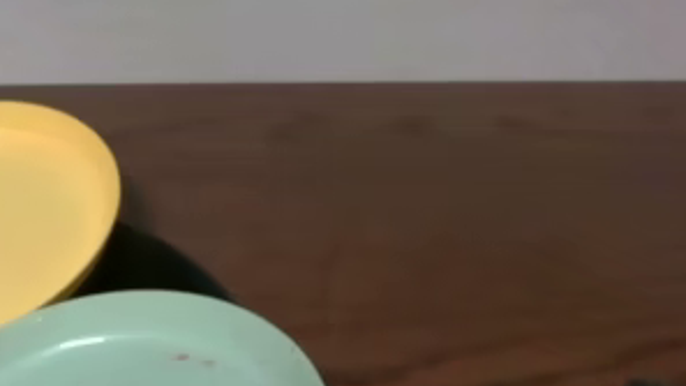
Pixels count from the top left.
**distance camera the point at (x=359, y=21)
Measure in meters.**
0.593 m.

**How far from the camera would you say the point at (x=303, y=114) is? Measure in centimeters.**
57.1 cm.

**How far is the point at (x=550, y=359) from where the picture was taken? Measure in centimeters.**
36.2 cm.

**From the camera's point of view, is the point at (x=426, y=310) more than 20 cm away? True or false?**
True.

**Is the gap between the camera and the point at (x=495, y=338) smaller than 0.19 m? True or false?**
False.

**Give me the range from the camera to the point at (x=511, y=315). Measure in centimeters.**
38.7 cm.

